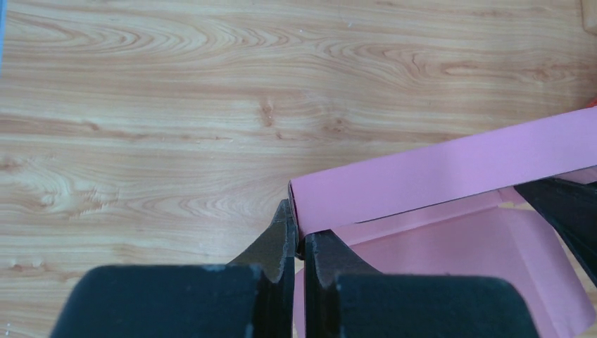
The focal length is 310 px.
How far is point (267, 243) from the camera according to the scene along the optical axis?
92mm

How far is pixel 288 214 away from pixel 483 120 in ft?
1.241

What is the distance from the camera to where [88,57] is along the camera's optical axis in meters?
0.371

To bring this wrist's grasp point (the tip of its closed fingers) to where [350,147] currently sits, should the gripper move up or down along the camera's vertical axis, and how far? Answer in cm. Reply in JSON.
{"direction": "up", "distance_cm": 4.8}

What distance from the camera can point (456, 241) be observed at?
177 millimetres

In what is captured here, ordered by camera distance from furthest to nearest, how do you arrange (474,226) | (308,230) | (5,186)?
1. (5,186)
2. (474,226)
3. (308,230)

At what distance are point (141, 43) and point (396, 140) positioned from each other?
0.343 m

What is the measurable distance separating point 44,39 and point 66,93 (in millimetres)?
72

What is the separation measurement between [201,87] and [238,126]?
2.62 inches

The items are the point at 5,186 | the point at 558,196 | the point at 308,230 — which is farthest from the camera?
the point at 5,186

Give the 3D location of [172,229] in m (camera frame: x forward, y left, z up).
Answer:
(0.366, 0.158, -0.069)

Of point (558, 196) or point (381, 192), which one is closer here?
point (381, 192)

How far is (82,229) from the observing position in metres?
0.359

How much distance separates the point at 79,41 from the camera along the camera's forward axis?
371 millimetres

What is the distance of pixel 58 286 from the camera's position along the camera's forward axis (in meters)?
0.353

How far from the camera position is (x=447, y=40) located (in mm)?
403

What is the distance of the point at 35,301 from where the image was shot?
1.151 ft

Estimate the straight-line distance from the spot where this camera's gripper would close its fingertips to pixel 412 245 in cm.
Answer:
7.6

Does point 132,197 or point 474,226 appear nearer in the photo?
point 474,226

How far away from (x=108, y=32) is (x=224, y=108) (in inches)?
6.77

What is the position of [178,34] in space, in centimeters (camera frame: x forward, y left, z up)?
(38.0, 15.8, 17.3)

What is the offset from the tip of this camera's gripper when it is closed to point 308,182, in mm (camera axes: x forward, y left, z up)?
(-36, -3, 14)

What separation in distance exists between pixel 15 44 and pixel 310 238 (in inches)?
18.71

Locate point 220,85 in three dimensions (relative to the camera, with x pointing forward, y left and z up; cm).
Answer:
(38.0, 10.5, 10.8)

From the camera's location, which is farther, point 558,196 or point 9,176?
point 9,176

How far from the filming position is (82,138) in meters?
0.365

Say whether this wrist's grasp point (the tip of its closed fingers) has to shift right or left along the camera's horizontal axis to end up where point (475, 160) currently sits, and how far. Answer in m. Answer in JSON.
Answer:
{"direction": "right", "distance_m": 0.064}
